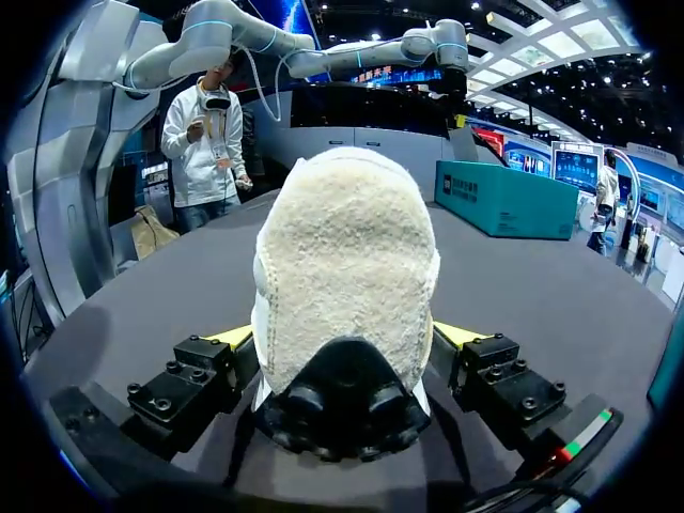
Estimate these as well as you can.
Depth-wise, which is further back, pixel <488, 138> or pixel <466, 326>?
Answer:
Pixel <488, 138>
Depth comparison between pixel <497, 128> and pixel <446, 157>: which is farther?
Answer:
Pixel <497, 128>
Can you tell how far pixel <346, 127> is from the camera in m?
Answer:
Roughly 2.30 m
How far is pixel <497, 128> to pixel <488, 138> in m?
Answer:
Roughly 0.49 m
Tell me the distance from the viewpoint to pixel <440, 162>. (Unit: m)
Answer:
Roughly 0.62 m
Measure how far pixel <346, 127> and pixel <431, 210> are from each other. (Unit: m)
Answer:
Roughly 2.12 m
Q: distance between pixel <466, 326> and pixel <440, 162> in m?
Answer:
Roughly 0.59 m
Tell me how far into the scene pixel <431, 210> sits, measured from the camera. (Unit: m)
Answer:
Roughly 0.58 m
